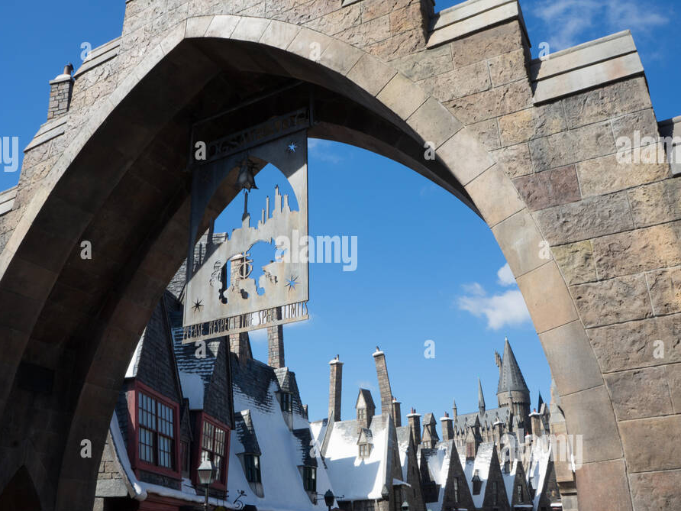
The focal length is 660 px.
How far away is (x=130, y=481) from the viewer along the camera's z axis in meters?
13.2

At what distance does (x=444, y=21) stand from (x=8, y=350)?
21.8ft

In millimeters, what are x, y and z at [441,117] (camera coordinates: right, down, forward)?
(908, -1243, 6060)

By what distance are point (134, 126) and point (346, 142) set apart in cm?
280

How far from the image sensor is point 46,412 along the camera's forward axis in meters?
9.47

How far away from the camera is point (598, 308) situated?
4.95 meters

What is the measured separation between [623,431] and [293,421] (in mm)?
24258

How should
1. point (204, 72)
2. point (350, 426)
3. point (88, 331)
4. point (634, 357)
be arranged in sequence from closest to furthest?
point (634, 357)
point (204, 72)
point (88, 331)
point (350, 426)

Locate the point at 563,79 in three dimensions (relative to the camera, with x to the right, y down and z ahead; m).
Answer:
(1.87, -1.47, 5.70)

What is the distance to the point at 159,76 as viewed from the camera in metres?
8.29

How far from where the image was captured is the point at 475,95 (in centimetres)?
601

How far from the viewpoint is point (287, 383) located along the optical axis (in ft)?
94.4

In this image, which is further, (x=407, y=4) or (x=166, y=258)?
(x=166, y=258)

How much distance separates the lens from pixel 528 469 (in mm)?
73117

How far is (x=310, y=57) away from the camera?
7.03m

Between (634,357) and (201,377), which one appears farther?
(201,377)

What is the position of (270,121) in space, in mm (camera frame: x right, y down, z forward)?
(-920, -1753, 8696)

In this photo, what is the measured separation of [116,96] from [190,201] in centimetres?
197

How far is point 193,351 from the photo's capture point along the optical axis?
775 inches

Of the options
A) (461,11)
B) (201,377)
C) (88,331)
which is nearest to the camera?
(461,11)

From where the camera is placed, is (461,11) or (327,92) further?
(327,92)

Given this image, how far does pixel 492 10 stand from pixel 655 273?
9.59ft

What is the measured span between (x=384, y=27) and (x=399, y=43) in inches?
11.7
